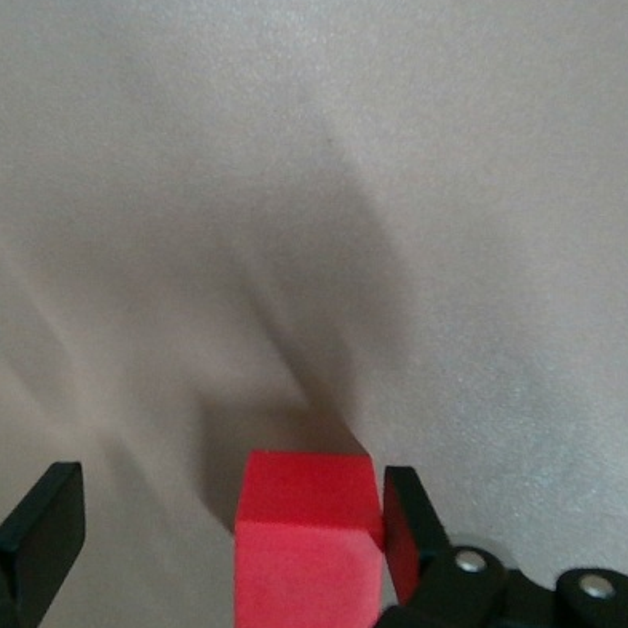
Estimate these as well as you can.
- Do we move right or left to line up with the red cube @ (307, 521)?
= right
